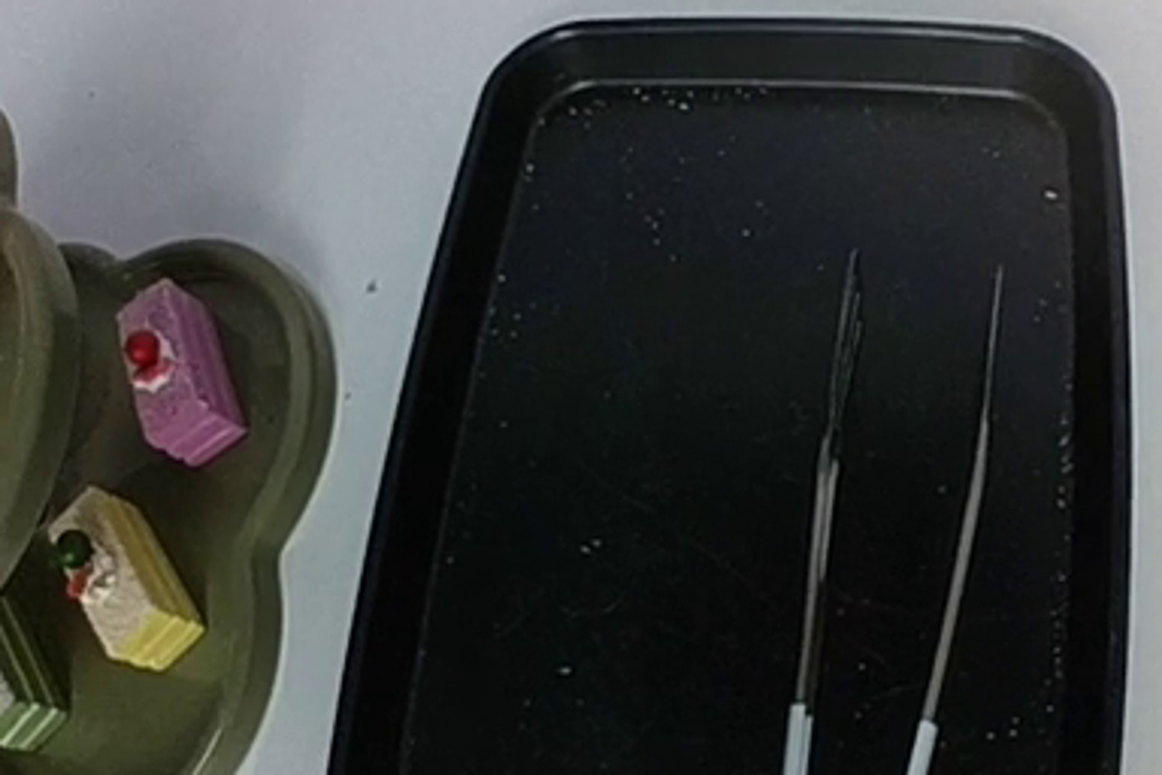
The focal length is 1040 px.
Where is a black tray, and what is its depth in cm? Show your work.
Pixel: (491, 379)
Opposite edges: (386, 472), (1127, 542)
Span in pixels = sqrt((1127 - 386)^2 + (542 - 472)^2) = 744 px
True span ≈ 24.0 cm
Distance = focal length * true span / span in pixels = 1040 * 24.0 / 744 = 33.5 cm
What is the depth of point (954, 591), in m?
0.309
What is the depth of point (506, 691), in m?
0.335
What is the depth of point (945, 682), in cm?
31.5
